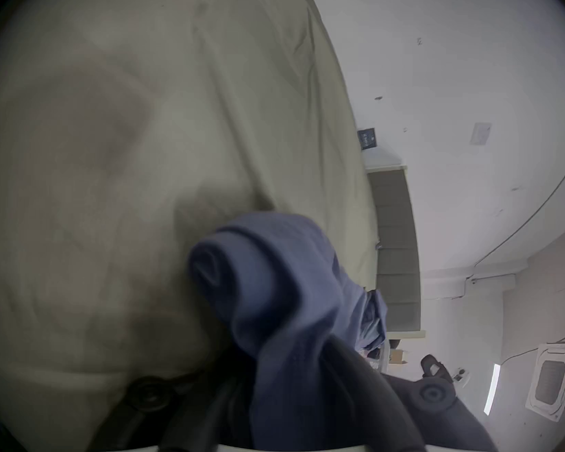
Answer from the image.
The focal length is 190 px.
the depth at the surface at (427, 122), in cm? Roughly 85.5 cm from the viewpoint.
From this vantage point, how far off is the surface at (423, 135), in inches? It's roughly 36.6 in from the lens.
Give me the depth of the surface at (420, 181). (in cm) Close to 119.9 cm.
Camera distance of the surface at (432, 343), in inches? Around 67.4 in.
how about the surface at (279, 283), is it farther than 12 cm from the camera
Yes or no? no
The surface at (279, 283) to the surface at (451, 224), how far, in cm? It's about 215.3 cm.
